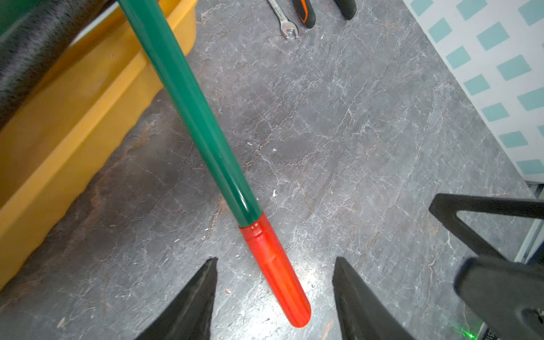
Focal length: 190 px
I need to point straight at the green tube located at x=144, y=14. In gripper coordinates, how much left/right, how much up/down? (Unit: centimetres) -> 8.1 left, 11.4 up
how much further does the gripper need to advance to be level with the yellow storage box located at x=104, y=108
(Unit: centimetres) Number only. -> 6.1
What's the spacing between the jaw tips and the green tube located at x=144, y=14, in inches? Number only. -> 6.4
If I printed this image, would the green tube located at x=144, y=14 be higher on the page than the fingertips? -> yes
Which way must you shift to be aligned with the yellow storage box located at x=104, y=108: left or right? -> left
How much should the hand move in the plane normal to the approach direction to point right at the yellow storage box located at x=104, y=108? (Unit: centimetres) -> 10.7 left, 6.4 up
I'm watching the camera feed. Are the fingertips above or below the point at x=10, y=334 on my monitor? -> above
